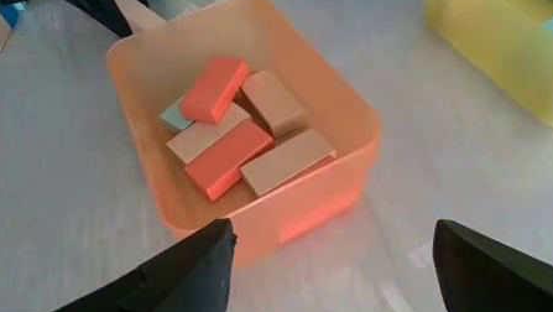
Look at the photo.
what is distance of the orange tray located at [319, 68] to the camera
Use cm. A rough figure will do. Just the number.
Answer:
26
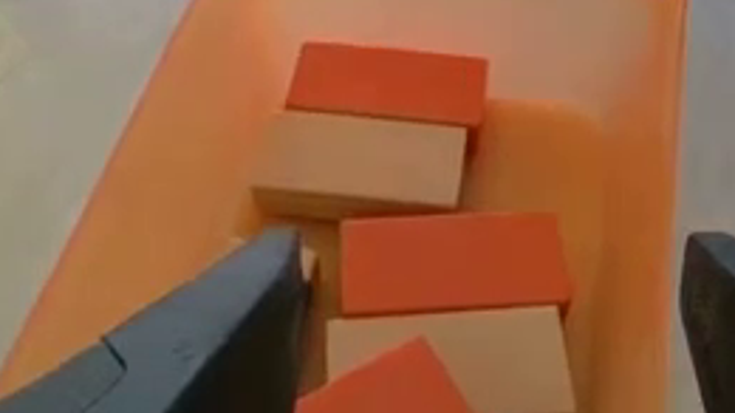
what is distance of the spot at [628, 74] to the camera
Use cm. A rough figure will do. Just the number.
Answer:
27
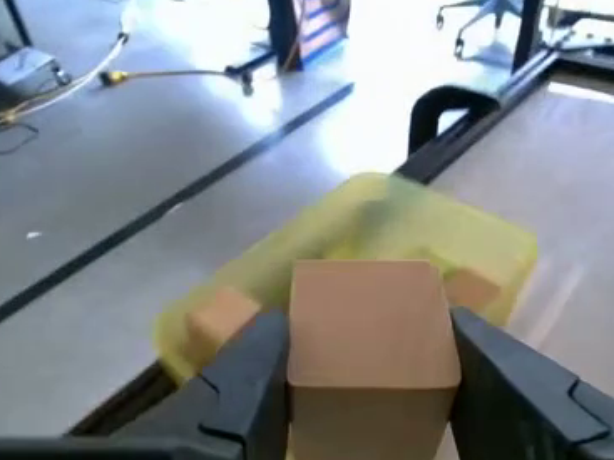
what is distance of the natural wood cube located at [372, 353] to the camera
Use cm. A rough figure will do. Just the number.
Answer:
9
